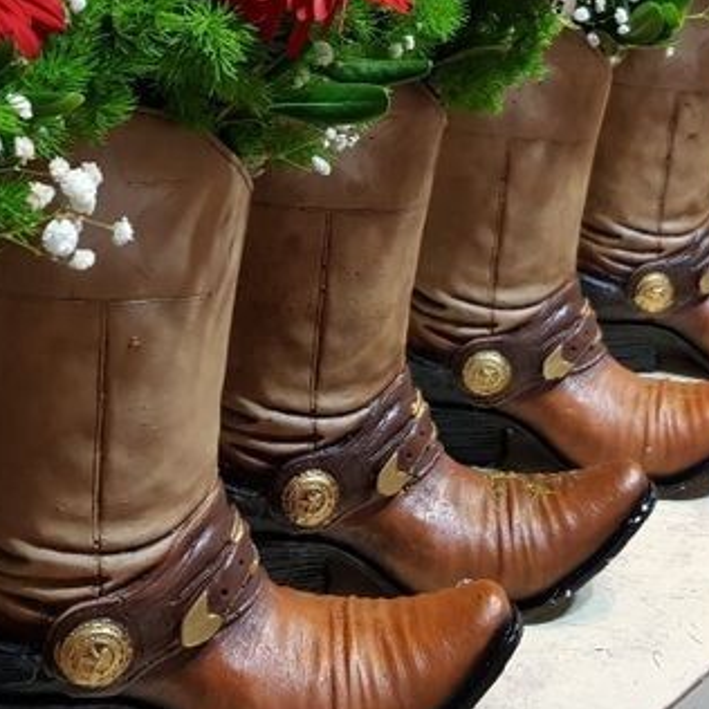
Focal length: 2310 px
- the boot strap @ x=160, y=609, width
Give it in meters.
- 0.028 m, roughly.
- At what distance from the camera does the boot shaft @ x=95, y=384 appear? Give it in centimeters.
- The depth is 73.2 cm.
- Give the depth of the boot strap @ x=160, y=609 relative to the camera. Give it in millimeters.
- It's 757 mm away.
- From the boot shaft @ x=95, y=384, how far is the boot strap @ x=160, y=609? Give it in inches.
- Roughly 3.2 in in a straight line.
